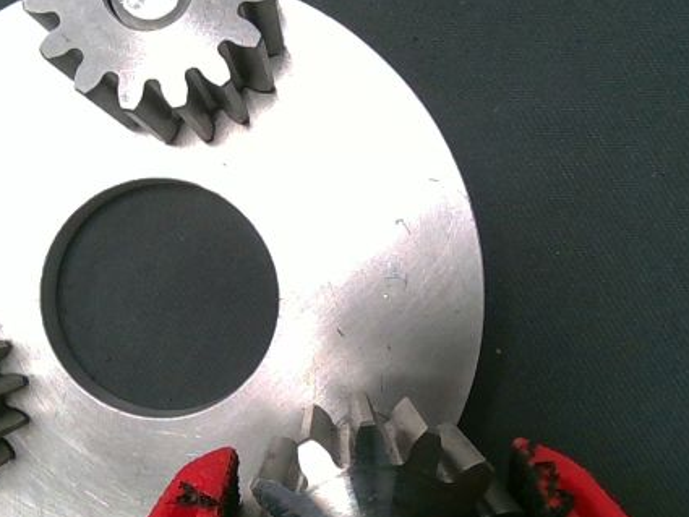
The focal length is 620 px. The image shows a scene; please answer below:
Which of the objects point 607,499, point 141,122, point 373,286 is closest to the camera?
point 607,499

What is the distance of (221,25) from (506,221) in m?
0.073

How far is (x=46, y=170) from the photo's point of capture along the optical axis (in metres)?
0.130

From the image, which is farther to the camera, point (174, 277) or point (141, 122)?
point (174, 277)

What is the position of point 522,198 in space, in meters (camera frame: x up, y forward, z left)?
(0.013, 0.141, -0.040)

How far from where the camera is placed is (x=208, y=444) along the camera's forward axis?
131 millimetres

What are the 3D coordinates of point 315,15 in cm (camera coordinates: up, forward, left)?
(5.1, 13.3, 0.6)

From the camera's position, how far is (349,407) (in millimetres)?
119

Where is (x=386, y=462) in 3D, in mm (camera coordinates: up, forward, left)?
(-27, 81, -6)

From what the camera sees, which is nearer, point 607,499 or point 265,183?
point 607,499

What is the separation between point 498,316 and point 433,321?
0.057 feet

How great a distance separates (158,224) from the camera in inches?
5.41

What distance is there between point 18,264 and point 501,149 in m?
0.108

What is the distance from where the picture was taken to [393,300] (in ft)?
0.434

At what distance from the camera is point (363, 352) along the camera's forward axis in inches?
5.20

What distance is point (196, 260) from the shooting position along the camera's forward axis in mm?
137

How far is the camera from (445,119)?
14.1 centimetres

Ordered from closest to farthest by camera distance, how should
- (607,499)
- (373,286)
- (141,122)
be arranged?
(607,499), (141,122), (373,286)

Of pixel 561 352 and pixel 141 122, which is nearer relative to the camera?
pixel 141 122

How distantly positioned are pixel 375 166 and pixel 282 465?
0.227 ft

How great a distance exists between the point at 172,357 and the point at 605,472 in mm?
102

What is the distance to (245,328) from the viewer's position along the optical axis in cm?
13.7

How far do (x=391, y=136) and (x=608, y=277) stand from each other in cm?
5.9
